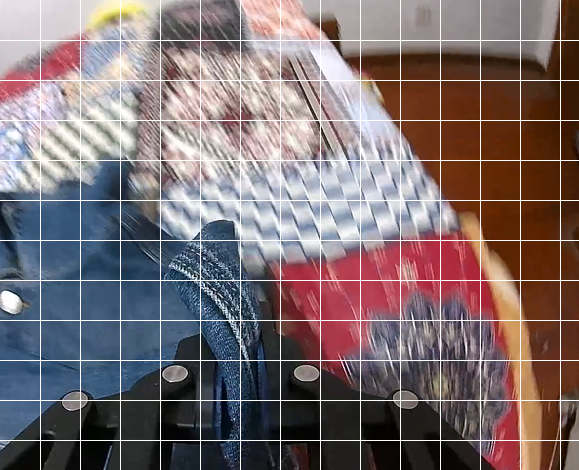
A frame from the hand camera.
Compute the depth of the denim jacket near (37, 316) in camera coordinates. Close to 0.180 m.
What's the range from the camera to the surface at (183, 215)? The depth is 0.261 m.
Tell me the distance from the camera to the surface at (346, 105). Somewhere near 0.340 m.
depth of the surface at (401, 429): 0.059 m from the camera.
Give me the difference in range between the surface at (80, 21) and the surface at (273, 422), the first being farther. 0.773 m, approximately.
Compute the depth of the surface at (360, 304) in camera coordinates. 0.195 m.
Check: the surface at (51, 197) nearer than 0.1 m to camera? No
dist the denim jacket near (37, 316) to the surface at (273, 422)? Roughly 0.220 m in a straight line.
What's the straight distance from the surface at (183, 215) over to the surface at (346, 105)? Around 0.220 m, point to point.
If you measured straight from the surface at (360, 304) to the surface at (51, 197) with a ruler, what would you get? roughly 0.266 m
